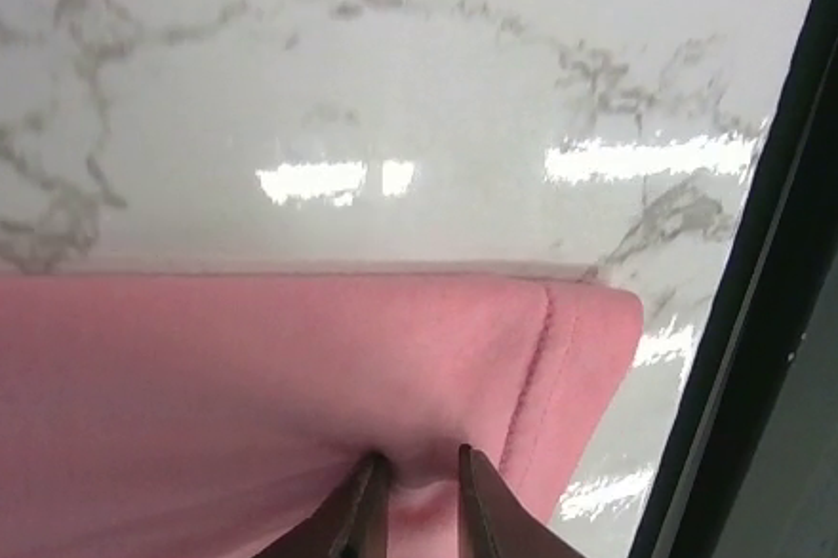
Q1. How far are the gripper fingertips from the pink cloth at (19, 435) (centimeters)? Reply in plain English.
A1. The pink cloth at (19, 435) is 7.1cm away.

